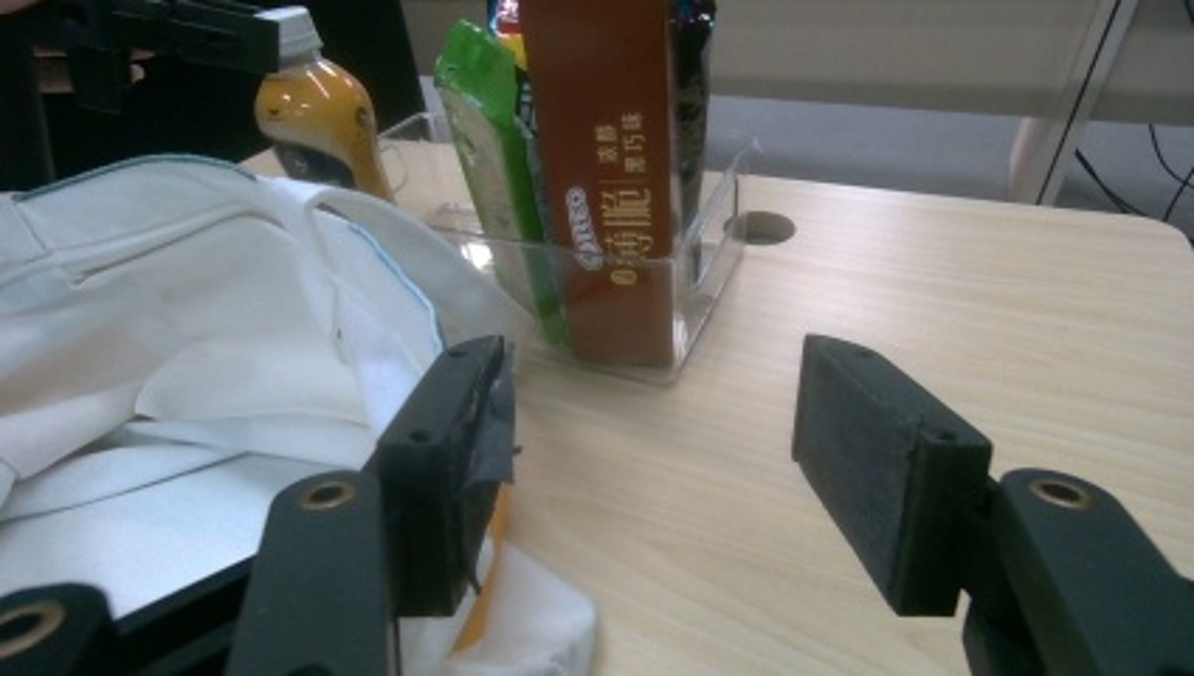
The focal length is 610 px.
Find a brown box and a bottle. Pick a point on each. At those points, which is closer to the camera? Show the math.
Brown box: pixel (598, 43), depth ≈ 22.2 cm
Bottle: pixel (313, 108), depth ≈ 32.3 cm
Compare the depths: 22.2 < 32.3
Answer: brown box
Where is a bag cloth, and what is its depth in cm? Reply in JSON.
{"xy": [237, 305], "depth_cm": 30.6}
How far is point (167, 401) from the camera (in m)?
0.310
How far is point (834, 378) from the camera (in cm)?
8.8
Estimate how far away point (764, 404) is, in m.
0.301
